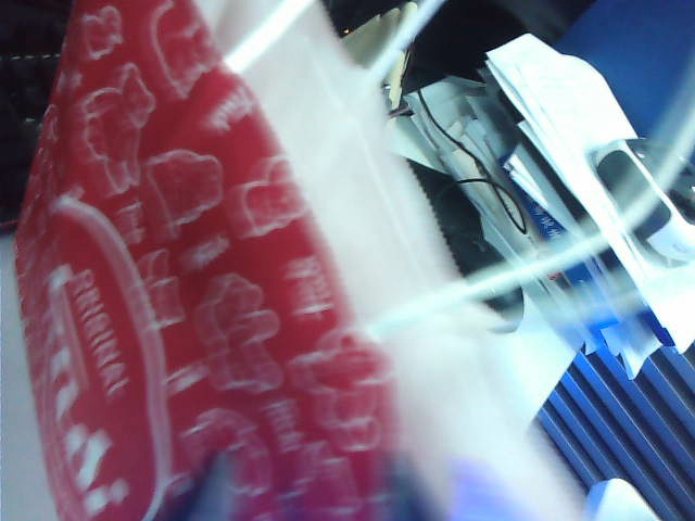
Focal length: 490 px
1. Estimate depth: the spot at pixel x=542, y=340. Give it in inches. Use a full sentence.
Along the camera's viewing axis, the spot at pixel x=542, y=340 is 22.2 in out.
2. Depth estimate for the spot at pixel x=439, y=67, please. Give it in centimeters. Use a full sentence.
From the viewpoint of this photo, the spot at pixel x=439, y=67 is 73.9 cm away.
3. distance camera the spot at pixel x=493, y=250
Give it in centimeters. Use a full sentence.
From where the picture was taken, the spot at pixel x=493, y=250 is about 59.1 cm away.
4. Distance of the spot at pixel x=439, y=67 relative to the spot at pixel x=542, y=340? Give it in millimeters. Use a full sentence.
Between the spot at pixel x=542, y=340 and the spot at pixel x=439, y=67, the distance is 428 mm.
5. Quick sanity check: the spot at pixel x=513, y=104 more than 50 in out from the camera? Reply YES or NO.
NO
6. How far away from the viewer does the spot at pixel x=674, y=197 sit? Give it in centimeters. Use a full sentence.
The distance between the lens and the spot at pixel x=674, y=197 is 60.5 cm.
